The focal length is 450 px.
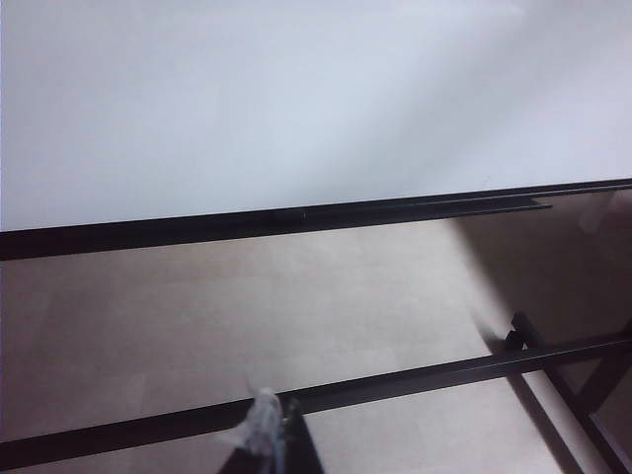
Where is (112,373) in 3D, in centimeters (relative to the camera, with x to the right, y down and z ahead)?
(-51.7, 33.1, 109.9)

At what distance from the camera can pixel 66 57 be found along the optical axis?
0.339m

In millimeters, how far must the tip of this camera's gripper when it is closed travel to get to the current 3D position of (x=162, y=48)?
330

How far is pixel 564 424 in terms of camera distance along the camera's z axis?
39.82 inches

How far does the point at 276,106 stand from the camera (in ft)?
1.268

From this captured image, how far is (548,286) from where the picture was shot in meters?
1.371

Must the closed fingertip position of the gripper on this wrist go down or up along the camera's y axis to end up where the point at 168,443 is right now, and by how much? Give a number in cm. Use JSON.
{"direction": "down", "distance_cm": 40.6}

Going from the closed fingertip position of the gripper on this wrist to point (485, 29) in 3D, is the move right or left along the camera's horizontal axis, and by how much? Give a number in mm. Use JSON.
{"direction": "right", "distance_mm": 145}

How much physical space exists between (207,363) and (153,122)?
864mm

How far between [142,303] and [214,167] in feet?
3.229

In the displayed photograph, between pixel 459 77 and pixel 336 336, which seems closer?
pixel 459 77

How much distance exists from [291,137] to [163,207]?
146 mm

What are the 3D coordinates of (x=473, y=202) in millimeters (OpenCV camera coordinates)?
(166, -39, 499)

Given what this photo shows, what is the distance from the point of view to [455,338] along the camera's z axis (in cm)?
121.0

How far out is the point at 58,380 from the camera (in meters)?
1.076

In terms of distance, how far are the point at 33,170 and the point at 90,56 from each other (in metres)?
0.122

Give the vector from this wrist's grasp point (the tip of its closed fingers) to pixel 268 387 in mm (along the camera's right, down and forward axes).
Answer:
(-125, 320, 979)

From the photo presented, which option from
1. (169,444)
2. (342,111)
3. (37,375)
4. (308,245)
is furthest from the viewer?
(308,245)

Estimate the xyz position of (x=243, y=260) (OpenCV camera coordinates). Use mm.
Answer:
(-258, 70, 1426)

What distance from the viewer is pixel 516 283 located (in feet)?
4.525

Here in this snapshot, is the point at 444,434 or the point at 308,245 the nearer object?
the point at 444,434

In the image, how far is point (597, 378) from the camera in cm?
91.3

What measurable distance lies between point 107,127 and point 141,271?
108.5 centimetres

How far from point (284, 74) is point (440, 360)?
961 millimetres

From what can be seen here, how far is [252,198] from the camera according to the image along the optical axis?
44.8 centimetres

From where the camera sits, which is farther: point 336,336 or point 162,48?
point 336,336

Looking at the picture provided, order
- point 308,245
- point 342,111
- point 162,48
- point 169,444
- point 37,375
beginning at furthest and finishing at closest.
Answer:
1. point 308,245
2. point 37,375
3. point 169,444
4. point 342,111
5. point 162,48
